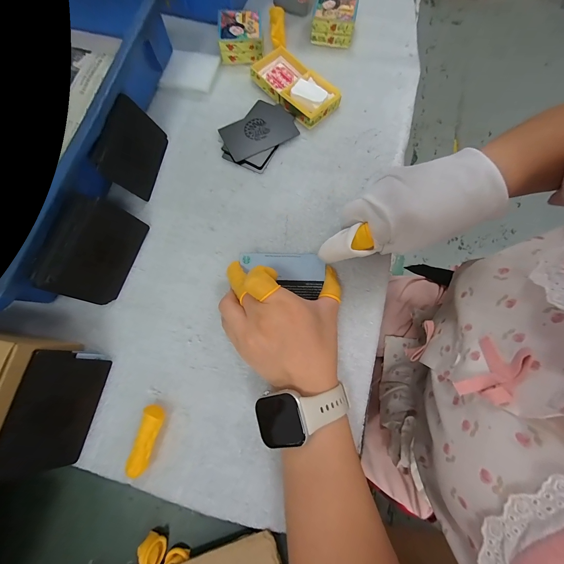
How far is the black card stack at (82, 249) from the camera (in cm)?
24.1
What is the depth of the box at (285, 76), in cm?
31.4
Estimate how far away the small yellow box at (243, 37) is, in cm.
33.2
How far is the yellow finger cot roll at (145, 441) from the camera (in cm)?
21.3
